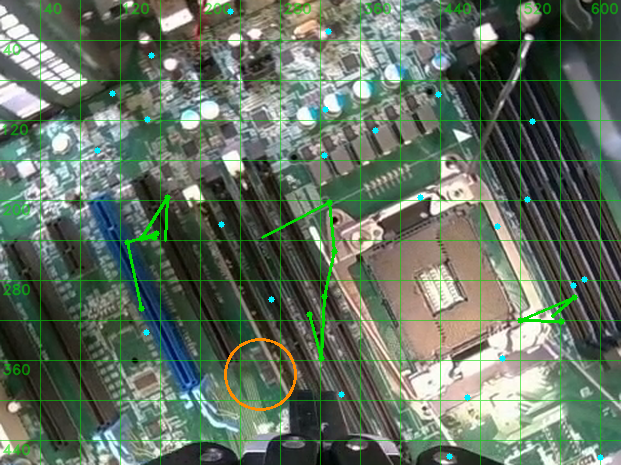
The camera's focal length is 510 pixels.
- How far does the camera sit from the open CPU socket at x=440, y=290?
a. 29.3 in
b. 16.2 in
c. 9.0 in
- c
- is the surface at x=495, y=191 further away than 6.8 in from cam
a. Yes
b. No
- a
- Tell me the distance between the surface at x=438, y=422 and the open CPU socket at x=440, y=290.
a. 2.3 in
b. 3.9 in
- a
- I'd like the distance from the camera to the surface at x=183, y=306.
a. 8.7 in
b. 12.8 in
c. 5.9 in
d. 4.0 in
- a
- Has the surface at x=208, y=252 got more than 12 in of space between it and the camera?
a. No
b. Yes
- a
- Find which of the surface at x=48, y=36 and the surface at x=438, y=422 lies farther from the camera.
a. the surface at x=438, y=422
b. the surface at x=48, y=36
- a
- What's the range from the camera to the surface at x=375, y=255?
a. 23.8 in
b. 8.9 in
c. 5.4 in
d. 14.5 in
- b
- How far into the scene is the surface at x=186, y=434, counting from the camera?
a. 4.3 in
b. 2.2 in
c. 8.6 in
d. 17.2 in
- c
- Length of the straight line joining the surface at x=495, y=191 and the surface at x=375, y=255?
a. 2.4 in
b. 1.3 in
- a
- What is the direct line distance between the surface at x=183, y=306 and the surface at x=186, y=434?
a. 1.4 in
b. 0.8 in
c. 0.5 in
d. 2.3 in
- d
